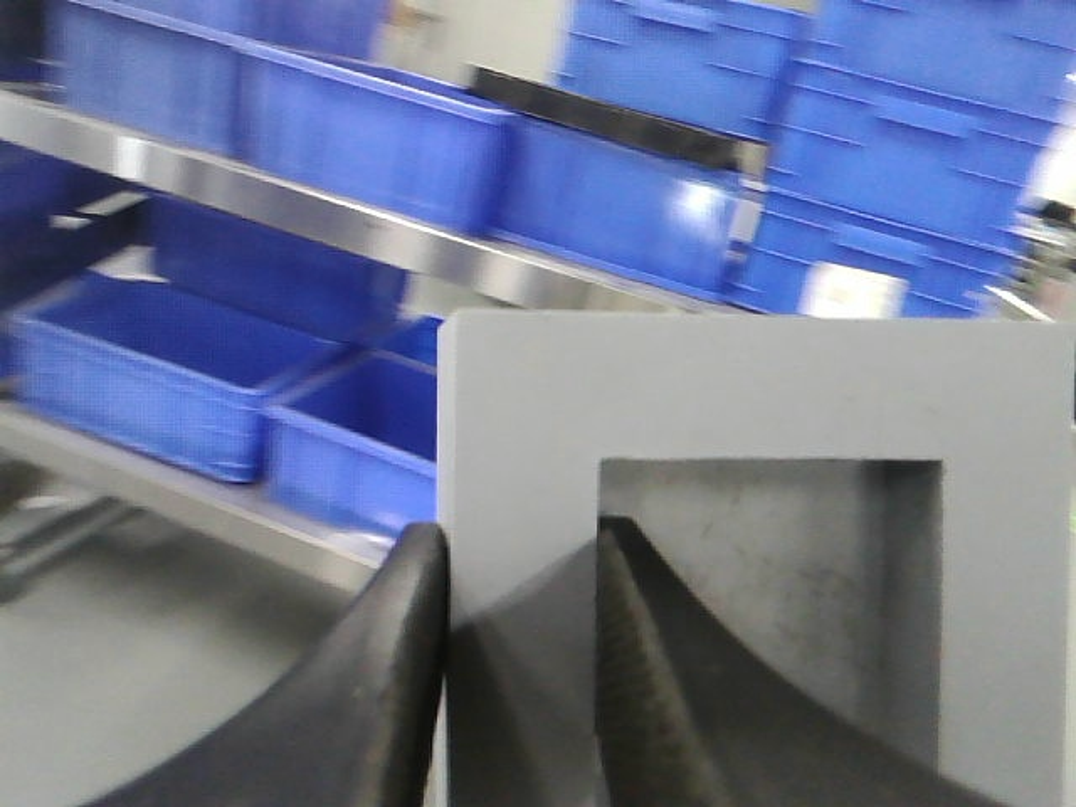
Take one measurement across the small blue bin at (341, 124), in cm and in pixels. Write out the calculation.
Physical size ~ 35.7 cm
Edge pixels: (245, 97), (502, 171)
Size in the image = sqrt((502 - 245)**2 + (171 - 97)**2) = 267 px
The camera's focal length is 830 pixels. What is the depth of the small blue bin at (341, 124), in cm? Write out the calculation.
Distance = focal length * physical size / size in the image = 830 * 35.7 / 267 = 111.0 cm
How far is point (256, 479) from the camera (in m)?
1.320
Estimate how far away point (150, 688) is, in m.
1.402
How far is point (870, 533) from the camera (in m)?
0.133
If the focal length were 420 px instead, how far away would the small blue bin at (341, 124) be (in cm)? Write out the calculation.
Distance = focal length * physical size / size in the image = 420 * 35.7 / 267 = 56.2 cm
